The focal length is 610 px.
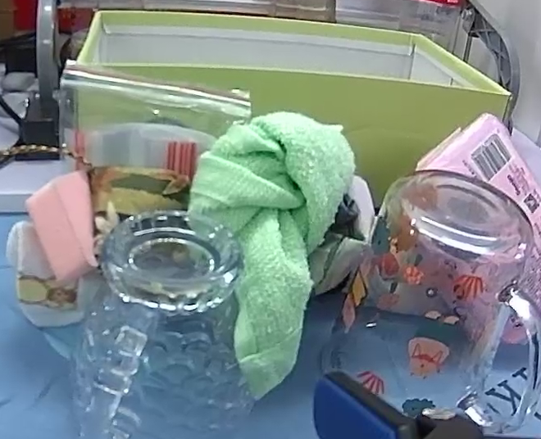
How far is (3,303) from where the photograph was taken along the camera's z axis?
0.300m

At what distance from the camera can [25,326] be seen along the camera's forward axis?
28.8 cm

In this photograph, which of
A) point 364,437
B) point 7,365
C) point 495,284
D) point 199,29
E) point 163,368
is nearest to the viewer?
point 364,437

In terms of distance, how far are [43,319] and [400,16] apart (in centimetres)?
47.2

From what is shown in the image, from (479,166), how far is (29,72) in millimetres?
436

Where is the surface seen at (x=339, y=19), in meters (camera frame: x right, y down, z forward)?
(0.076, -0.203, 0.602)

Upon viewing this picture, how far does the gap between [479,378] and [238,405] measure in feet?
0.361

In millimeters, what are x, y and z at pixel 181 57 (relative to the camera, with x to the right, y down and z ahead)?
(-70, -132, 484)

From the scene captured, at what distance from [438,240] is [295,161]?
64 mm

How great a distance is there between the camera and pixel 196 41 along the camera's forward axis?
48.1cm

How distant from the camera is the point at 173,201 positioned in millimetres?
256

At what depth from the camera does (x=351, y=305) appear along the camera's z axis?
0.888 feet

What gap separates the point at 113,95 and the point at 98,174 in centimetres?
3.9

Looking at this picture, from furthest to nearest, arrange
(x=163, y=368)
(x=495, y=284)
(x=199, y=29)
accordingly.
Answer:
(x=199, y=29), (x=495, y=284), (x=163, y=368)

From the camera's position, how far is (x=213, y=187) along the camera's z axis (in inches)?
9.61

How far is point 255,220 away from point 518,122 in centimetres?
48.3

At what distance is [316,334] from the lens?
0.312 m

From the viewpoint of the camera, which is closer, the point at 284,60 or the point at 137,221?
the point at 137,221

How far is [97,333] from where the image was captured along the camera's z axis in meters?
0.213

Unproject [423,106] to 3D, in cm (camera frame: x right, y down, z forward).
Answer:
(9.9, -7.1, 37.8)

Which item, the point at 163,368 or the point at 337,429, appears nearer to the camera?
the point at 337,429

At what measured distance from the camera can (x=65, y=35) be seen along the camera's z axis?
0.501 m

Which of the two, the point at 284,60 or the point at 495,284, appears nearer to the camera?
the point at 495,284
